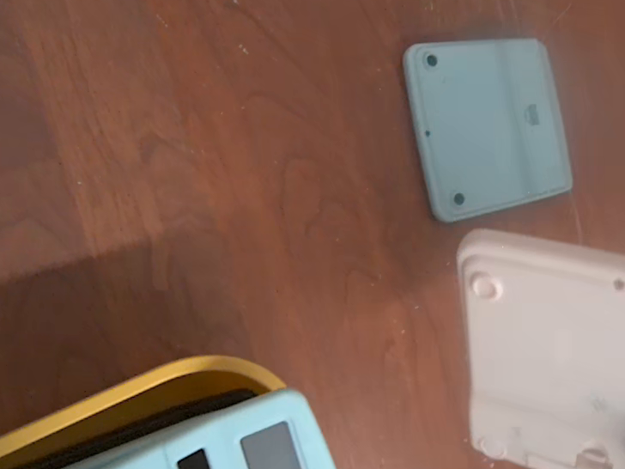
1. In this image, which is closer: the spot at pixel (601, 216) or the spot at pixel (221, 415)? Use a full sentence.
Of the spot at pixel (601, 216) and the spot at pixel (221, 415), the one in front from the camera's view is the spot at pixel (221, 415).
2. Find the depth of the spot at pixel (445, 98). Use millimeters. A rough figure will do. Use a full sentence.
The estimated depth of the spot at pixel (445, 98) from the camera is 389 millimeters.
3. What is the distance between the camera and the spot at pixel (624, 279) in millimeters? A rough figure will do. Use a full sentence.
The spot at pixel (624, 279) appears at a camera distance of 166 millimeters.
